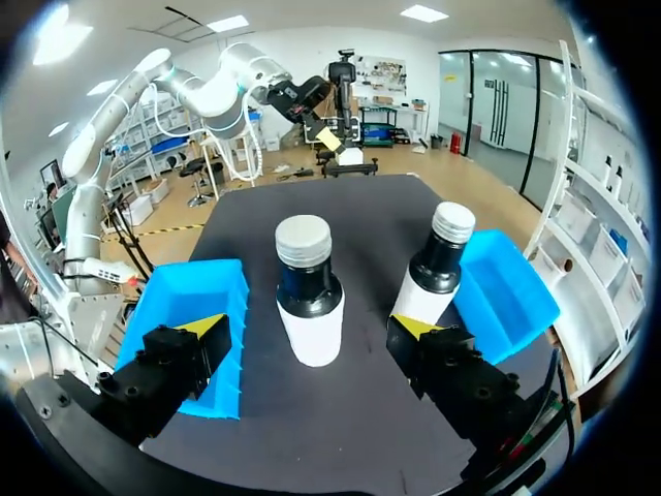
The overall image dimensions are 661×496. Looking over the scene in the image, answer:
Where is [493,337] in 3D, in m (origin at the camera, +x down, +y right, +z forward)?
(0.127, 0.233, 0.201)

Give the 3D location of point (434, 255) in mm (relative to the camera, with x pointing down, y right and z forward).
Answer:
(13, 108, 184)

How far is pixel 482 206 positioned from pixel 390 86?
3055 mm

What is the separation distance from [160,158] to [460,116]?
5.96 meters

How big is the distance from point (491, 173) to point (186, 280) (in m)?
4.24

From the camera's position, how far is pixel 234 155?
309.6cm

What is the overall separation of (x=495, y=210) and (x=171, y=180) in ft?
15.62

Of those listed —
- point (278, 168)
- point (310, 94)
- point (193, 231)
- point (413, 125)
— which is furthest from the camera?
point (413, 125)

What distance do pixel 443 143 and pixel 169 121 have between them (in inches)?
216.38

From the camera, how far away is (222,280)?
1.072ft

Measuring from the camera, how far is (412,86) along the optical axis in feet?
10.99

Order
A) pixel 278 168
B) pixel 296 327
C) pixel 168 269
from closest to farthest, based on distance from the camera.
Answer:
pixel 296 327 → pixel 168 269 → pixel 278 168

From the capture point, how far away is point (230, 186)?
2565mm

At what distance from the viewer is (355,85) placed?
3.35 metres

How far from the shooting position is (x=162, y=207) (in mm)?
2307

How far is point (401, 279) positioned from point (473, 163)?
4.06m

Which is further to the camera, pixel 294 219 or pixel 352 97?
pixel 352 97

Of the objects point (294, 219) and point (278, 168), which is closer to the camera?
point (294, 219)

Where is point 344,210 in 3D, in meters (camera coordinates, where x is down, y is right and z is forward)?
(-0.080, 0.066, 0.548)

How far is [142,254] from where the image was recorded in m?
1.07

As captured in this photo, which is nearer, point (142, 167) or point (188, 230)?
point (188, 230)

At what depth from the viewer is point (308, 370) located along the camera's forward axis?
0.25 m

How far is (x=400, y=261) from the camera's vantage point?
39.8 centimetres
